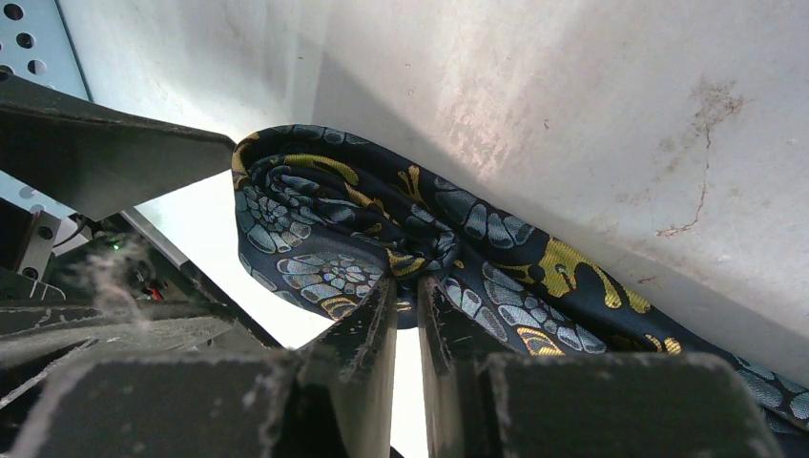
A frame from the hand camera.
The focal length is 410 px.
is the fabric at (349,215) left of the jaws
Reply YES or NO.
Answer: YES.
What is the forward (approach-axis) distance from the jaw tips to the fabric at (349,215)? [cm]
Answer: 1.3 centimetres.
